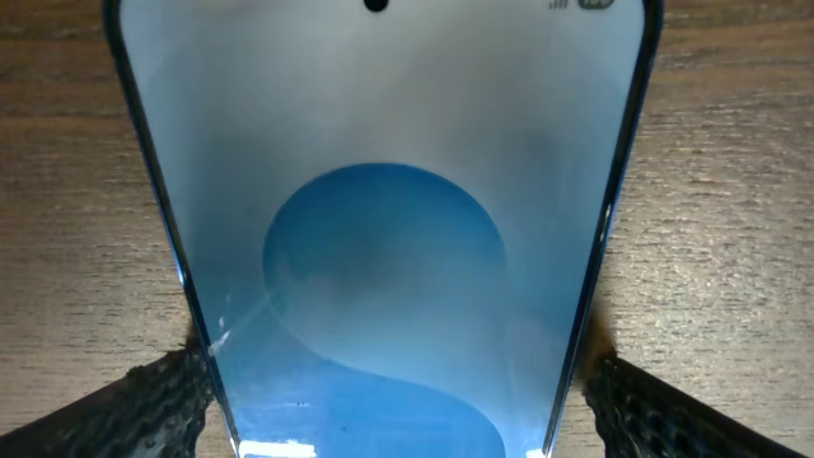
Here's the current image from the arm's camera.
(1) Shift the hand to face the phone: how much over and up or down?
[a] 0.00 m left, 0.06 m up
[b] 0.00 m left, 0.06 m down
Solution: [a] 0.00 m left, 0.06 m up
(2) Estimate the camera's range to the phone.
[a] 0.04 m
[b] 0.07 m
[c] 0.11 m
Solution: [b] 0.07 m
